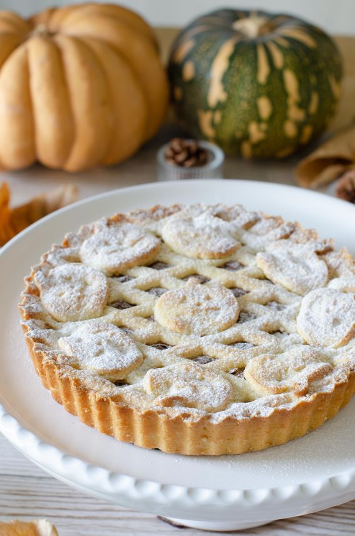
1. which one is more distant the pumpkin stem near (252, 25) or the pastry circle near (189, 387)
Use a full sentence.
Measured from the camera, the farther of the pumpkin stem near (252, 25) and the pastry circle near (189, 387) is the pumpkin stem.
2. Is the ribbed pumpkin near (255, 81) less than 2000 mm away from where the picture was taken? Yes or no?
Yes.
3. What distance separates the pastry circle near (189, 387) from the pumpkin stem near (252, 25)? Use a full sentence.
The straight-line distance between the pastry circle near (189, 387) and the pumpkin stem near (252, 25) is 52.7 cm.
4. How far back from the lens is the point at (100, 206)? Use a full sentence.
The distance between the lens and the point at (100, 206) is 90.0 cm.
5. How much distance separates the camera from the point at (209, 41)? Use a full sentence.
The estimated depth of the point at (209, 41) from the camera is 107.1 cm.
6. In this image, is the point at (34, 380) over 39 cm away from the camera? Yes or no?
Yes.
